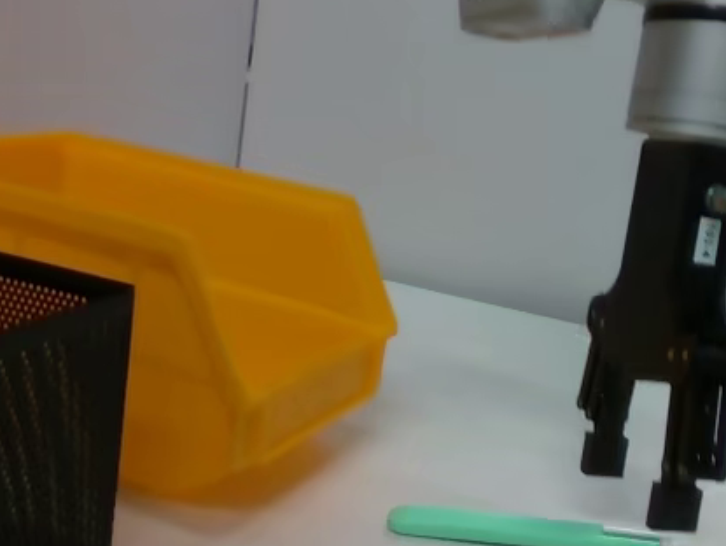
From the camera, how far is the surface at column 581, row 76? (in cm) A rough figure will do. 80 cm or so.
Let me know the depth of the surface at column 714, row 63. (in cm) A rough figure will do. Depth: 39 cm.
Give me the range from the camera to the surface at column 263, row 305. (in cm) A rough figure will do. The depth is 55 cm.
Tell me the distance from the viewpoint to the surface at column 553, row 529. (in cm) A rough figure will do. Estimated at 46 cm.
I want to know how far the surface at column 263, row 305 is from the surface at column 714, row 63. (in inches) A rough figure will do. roughly 10 in
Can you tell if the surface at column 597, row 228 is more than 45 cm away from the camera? Yes.
